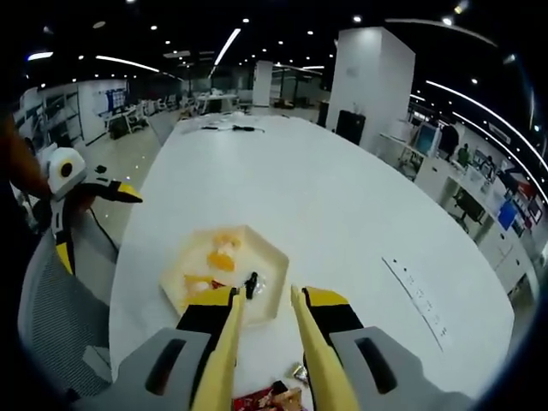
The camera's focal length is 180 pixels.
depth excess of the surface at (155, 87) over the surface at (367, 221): 3579 mm.
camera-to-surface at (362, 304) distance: 264 mm.
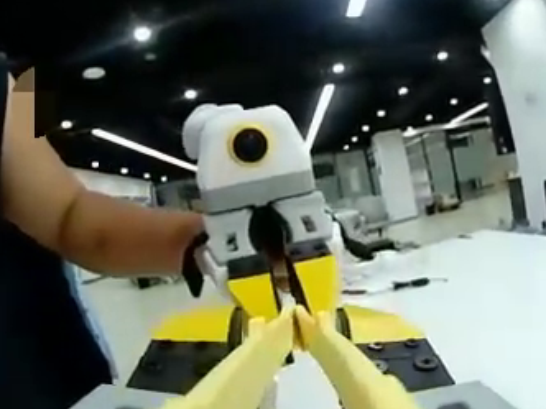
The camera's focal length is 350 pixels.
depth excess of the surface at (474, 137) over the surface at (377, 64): 1234 mm.
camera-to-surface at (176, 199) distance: 5521 mm.
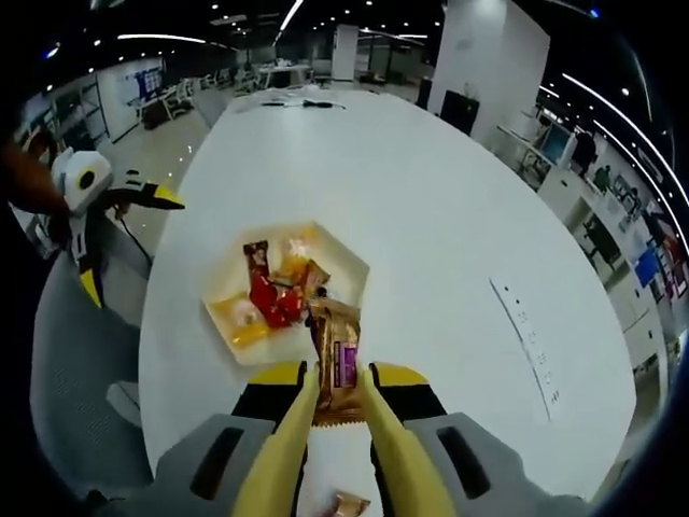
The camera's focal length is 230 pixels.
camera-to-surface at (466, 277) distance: 345 mm.
